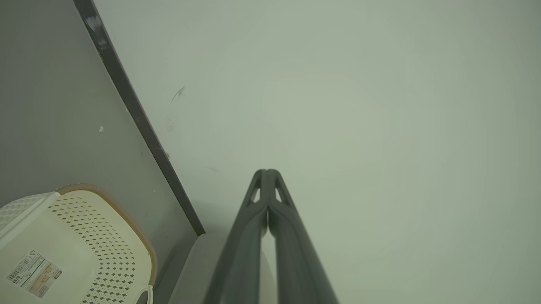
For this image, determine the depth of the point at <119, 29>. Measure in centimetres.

46.7

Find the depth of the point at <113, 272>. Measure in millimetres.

431

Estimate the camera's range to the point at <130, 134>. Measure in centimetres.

57.6

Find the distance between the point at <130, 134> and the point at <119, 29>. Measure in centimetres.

26.9

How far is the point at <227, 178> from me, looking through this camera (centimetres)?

68.0

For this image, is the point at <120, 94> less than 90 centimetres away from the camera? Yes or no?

Yes

